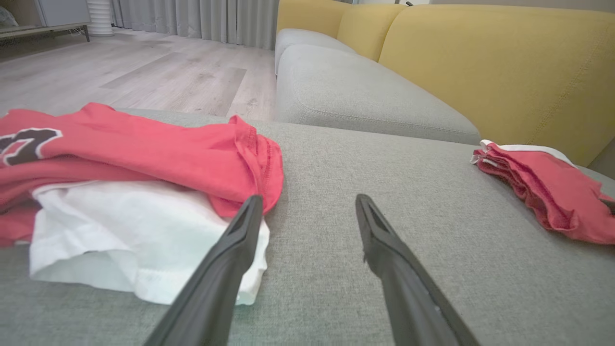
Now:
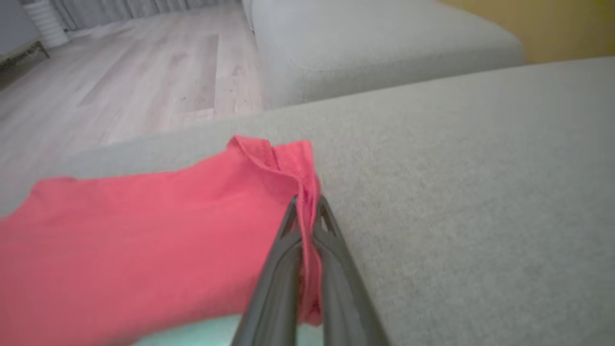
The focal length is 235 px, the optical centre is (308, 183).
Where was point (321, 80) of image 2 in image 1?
[316, 117]
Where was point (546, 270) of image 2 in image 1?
[407, 230]
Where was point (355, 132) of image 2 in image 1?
[321, 142]
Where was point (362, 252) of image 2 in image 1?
[297, 195]
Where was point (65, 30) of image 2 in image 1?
[112, 24]
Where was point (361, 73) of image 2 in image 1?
[348, 121]
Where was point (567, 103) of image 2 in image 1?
[476, 164]
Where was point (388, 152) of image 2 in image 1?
[338, 156]
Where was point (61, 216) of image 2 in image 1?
[103, 127]
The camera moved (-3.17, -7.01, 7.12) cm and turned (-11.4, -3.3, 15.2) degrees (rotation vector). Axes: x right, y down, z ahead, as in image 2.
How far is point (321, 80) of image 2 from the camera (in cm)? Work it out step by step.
In image 1: (316, 117)
Lens distortion: small
Without the rotation = (316, 117) rotated by (11.4, 3.3, -15.2) degrees = (305, 62)
Disparity in y = 62 - 80 = -18 px
Pixels from centre = 62 - 183 = -121 px
Depth = (focal length * move down - pixels from centre * move ahead) / disparity = (235 * (-7.01) - (-121) * 7.12) / (-18) = (-1647.35 - (-861.52)) / (-18) = -785.83 / (-18) = 43.7 cm
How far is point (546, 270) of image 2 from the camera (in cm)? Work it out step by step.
In image 1: (407, 230)
Lens distortion: too large to triangulate
Depth ≈ 11.9 cm
